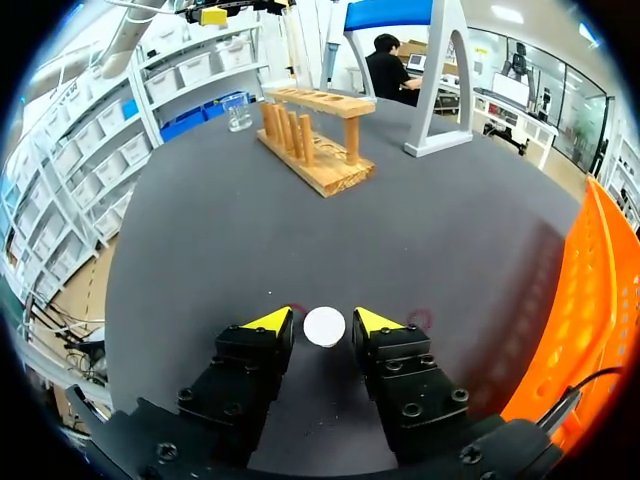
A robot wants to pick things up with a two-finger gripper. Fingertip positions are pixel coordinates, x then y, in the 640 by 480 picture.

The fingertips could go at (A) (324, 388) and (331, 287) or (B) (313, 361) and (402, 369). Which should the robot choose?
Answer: A

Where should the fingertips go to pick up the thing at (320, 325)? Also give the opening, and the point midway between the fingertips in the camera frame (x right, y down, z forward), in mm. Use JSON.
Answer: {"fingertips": [[293, 346], [361, 321]], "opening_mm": 44, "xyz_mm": [2, 61, 116]}

